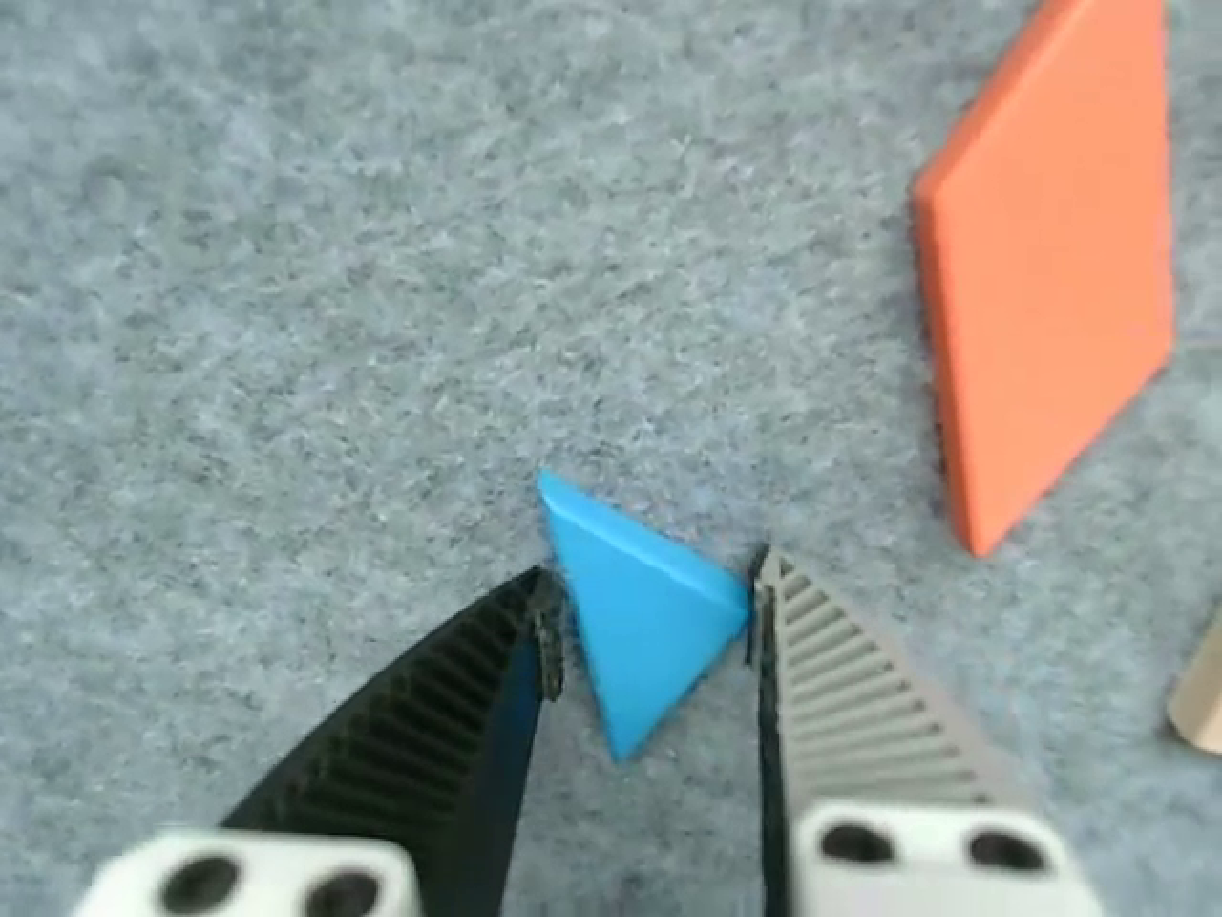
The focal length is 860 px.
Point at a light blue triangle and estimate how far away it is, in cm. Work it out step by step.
Position in the image: (659, 610)
Edge pixels: (577, 617), (730, 574)
Size in the image = sqrt((730 - 577)^2 + (617 - 574)^2) = 159 px
Physical size ≈ 2.2 cm
Distance = focal length * physical size / size in the image = 860 * 2.2 / 159 = 11.9 cm
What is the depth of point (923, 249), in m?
0.10
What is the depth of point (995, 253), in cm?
9.8
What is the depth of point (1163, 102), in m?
0.09
